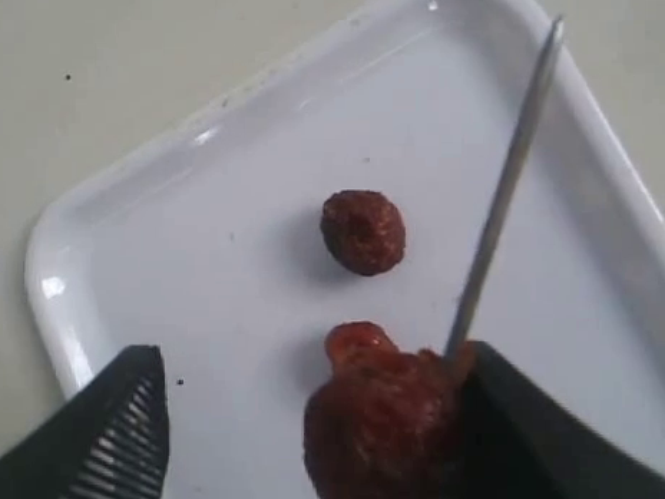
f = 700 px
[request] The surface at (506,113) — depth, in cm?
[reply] 20.7 centimetres.
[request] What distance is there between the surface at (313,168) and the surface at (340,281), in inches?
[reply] 1.5 inches.
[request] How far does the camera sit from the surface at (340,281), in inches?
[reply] 8.9 inches.
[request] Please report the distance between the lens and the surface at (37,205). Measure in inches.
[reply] 10.3 inches.
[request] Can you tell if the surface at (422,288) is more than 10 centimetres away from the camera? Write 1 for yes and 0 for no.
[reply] 1
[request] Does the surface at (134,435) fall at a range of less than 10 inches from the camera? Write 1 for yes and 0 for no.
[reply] 1
